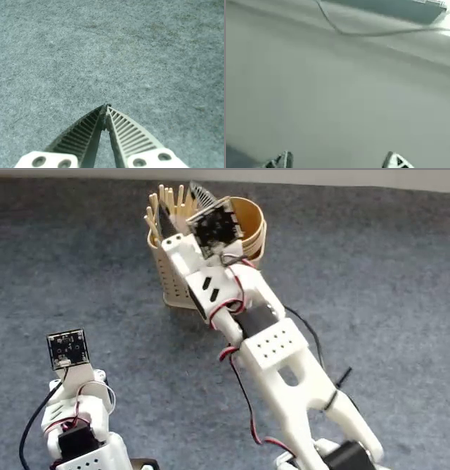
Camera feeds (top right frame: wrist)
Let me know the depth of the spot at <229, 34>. Approx. 509 mm
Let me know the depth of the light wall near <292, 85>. Approx. 468 mm
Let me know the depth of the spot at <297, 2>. Approx. 384 mm
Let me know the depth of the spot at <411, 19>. Approx. 341 mm
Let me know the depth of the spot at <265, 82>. Approx. 495 mm
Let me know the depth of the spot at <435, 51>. Approx. 325 mm
